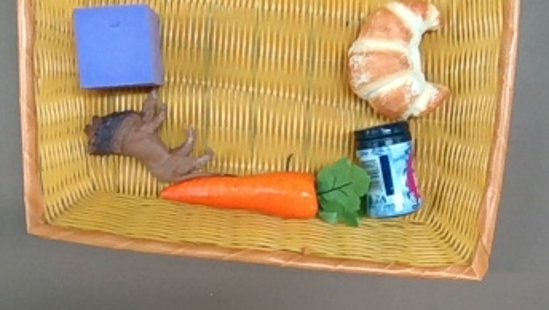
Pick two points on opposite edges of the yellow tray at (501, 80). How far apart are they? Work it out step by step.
True size ≈ 39.9 cm
Edge pixels: (19, 58), (512, 102)
Size in the image = √((512 - 19)² + (102 - 58)²) = 495 px
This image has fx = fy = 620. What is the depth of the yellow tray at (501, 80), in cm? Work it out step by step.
Distance = focal length × true size / size in the image = 620 × 39.9 / 495 = 50.0 cm
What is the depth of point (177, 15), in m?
0.54
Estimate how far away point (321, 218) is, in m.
0.56
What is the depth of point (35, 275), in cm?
59.3
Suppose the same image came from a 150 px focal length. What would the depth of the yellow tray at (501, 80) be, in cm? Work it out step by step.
Distance = focal length × true size / size in the image = 150 × 39.9 / 495 = 12.1 cm
